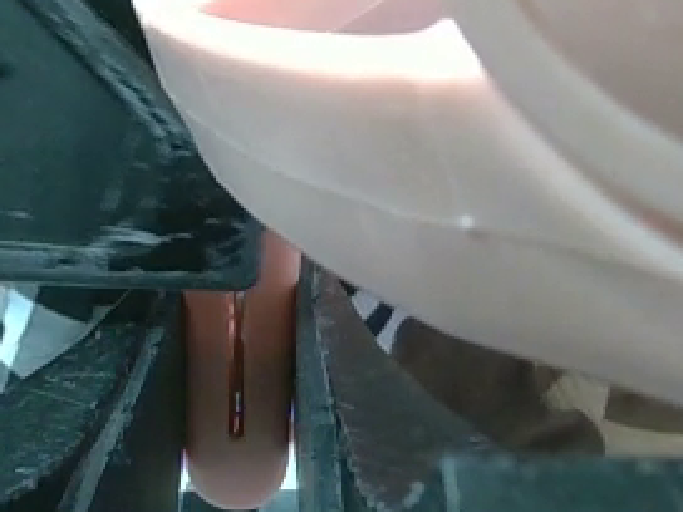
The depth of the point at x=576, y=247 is 0.06 metres.
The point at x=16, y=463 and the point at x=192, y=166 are 0.05 metres apart.
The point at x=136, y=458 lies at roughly 0.08 metres from the camera.
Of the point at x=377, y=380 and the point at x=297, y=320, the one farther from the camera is the point at x=297, y=320.
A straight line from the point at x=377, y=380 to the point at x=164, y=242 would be 0.03 metres long.
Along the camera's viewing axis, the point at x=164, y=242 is 0.11 metres out.
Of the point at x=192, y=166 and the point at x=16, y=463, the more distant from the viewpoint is the point at x=192, y=166.
